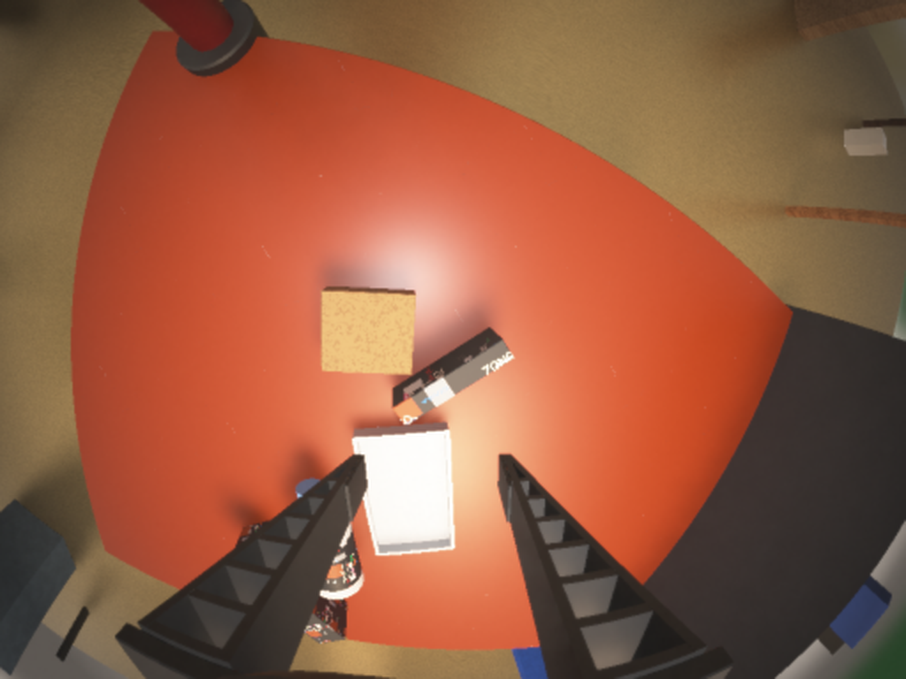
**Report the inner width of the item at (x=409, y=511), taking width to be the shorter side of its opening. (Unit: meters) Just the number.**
0.089

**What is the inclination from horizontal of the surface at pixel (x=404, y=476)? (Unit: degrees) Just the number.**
0

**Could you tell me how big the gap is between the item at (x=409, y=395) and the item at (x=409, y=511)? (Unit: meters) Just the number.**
0.025

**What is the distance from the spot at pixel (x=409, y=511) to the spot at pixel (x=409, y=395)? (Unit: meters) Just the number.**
0.172

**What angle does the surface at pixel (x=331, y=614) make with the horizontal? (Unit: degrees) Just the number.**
89

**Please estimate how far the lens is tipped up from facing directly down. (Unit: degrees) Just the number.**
17

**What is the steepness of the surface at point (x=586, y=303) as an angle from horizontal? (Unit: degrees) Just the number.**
0

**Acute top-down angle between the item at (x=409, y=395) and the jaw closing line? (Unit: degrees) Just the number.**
30

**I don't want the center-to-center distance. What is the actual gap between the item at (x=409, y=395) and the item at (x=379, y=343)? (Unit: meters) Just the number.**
0.012

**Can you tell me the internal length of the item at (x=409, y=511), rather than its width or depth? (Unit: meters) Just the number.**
0.166

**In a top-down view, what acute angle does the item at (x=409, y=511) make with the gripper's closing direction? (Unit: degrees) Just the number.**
89

